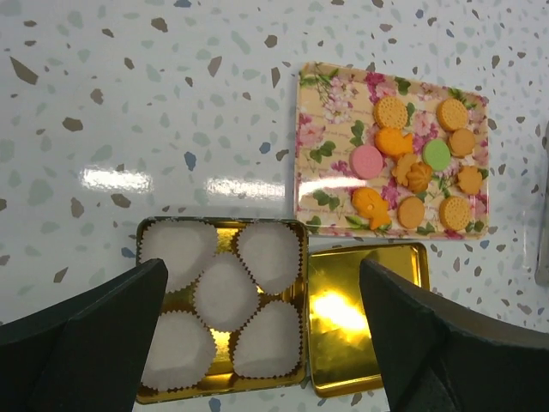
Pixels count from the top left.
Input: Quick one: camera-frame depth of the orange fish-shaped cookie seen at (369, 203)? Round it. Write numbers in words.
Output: forty-two centimetres
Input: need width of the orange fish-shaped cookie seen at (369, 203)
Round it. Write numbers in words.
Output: three centimetres
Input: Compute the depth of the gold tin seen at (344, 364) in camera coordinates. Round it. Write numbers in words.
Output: forty-one centimetres
